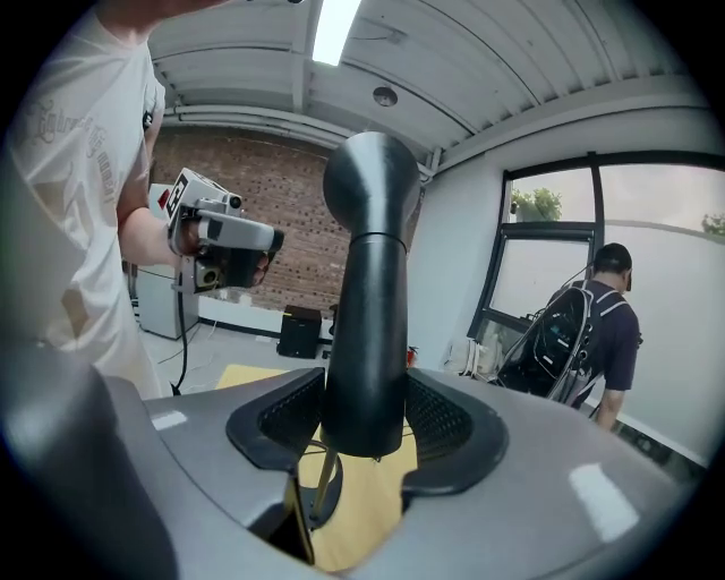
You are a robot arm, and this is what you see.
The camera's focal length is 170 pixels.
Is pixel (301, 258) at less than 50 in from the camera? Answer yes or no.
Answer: no
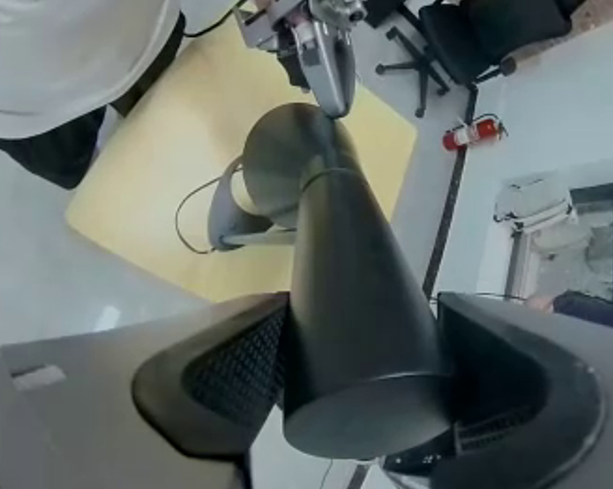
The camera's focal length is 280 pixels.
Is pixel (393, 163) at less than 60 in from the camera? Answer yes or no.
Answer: yes
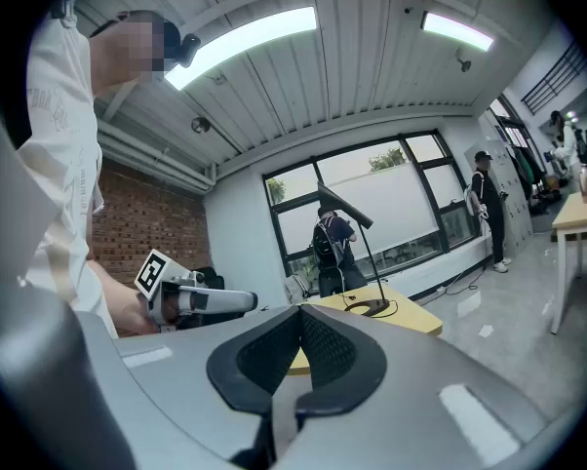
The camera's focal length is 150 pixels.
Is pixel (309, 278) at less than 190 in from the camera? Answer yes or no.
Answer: yes
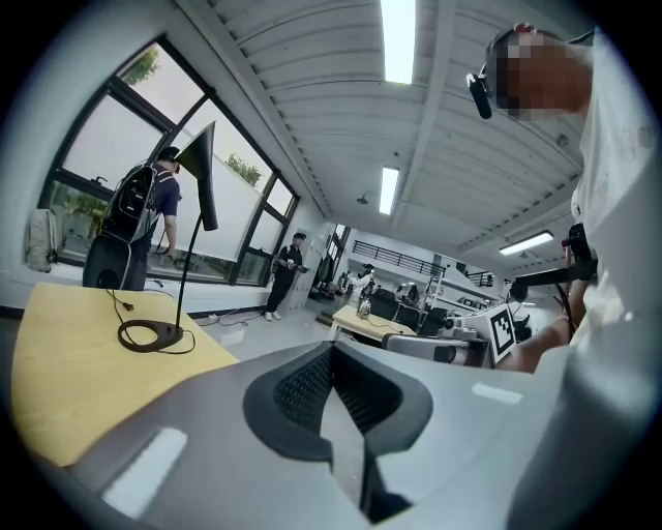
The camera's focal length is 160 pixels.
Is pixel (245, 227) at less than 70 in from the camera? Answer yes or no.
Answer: no
